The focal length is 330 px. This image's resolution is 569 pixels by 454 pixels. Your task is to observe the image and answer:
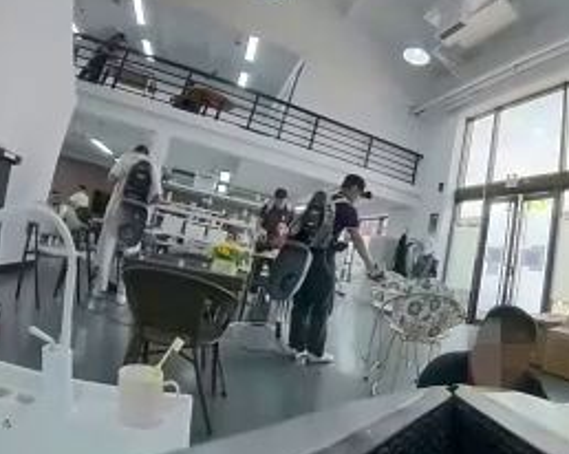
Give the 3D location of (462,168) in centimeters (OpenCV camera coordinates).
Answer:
(333.1, -117.6, 577.1)

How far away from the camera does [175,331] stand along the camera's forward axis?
1.52m

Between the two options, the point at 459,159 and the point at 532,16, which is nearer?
the point at 532,16

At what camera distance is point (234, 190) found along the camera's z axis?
6.75 m

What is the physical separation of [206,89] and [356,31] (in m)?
3.09

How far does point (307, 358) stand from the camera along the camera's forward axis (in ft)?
8.90

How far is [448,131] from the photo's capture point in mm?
6045

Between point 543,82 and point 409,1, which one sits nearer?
point 543,82

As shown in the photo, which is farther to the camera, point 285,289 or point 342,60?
point 342,60

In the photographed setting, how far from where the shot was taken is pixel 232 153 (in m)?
6.04

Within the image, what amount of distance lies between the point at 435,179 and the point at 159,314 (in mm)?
5985

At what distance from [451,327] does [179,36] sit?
7059mm

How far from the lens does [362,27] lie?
6.05 meters

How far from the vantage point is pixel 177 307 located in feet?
4.86

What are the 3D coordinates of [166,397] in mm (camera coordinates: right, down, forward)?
(-247, 319, 658)

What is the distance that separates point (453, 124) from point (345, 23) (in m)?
3.05

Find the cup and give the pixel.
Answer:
(144, 395)

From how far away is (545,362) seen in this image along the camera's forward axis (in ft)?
7.85
